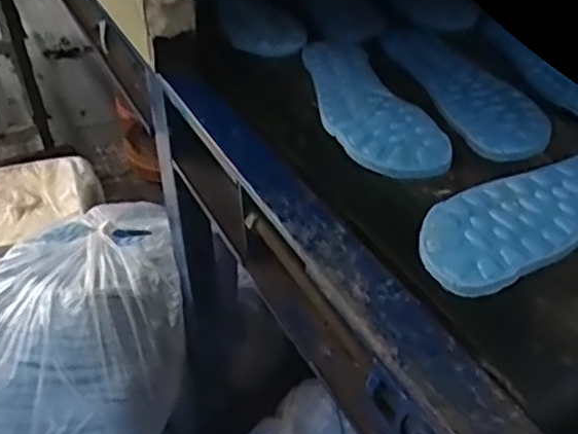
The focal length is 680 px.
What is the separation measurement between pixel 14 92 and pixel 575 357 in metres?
2.378

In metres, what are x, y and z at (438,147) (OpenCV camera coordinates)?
(0.119, -0.055, 0.539)

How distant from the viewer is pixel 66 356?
2.727 feet

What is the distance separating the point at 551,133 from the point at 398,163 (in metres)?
0.146

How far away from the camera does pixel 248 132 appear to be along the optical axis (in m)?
0.595

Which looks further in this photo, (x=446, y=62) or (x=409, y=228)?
(x=446, y=62)

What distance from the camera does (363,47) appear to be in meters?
0.724

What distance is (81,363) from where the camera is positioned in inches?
32.59

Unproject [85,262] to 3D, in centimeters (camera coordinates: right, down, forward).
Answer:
(-26.8, 6.0, 90.3)

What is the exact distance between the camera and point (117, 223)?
999 mm

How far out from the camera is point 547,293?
16.38 inches

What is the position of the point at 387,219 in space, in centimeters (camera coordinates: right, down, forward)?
(6.9, 0.2, 47.8)

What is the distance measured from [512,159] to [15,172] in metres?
0.967

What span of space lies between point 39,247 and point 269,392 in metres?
0.409

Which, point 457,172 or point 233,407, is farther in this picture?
point 233,407

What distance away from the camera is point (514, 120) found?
57.8cm

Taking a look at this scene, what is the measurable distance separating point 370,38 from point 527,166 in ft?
0.919

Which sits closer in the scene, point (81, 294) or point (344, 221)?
point (344, 221)

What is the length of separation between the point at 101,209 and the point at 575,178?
0.762m

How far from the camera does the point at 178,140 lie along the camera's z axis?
2.335 ft

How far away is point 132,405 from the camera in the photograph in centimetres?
83.9

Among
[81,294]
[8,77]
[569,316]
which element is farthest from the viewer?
[8,77]

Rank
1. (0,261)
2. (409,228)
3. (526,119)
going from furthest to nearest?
(0,261) > (526,119) > (409,228)
